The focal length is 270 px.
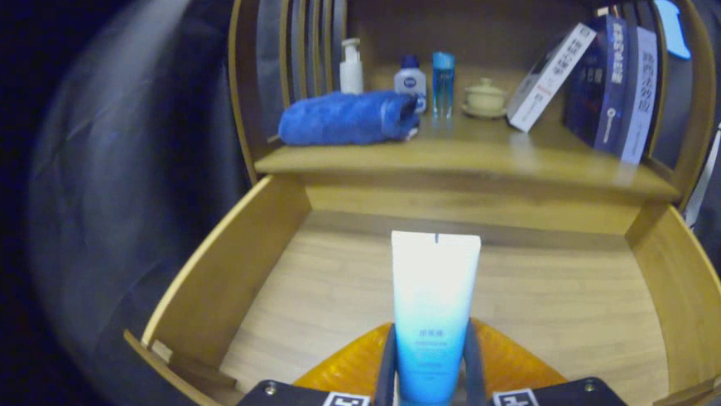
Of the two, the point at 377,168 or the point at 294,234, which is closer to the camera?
the point at 377,168

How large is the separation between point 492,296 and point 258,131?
14.00 inches

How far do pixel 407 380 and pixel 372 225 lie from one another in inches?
11.13

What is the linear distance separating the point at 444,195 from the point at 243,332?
1.028 ft

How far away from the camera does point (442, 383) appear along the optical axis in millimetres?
103

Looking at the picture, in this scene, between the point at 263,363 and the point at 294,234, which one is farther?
the point at 294,234

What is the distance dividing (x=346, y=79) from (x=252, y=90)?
0.226 meters

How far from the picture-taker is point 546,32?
1.146 ft

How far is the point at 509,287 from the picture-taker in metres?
0.251

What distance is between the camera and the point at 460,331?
0.106 meters

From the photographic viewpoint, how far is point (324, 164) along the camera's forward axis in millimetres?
300

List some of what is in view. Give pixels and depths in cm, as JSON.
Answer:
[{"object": "rolled blue towel", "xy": [347, 118], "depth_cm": 31.4}, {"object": "lidded cup", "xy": [487, 98], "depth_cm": 40.1}, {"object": "drawer", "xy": [227, 272], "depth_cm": 25.9}, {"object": "tube", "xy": [433, 311], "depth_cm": 10.6}]

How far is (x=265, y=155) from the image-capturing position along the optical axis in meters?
0.341

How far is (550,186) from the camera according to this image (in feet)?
0.895

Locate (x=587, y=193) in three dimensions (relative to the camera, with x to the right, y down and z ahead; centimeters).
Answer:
(27.9, -2.1, 25.3)

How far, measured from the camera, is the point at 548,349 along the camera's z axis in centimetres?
17.2

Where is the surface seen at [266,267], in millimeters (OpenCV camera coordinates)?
(-124, 89, 327)

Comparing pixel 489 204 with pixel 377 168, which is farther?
pixel 489 204
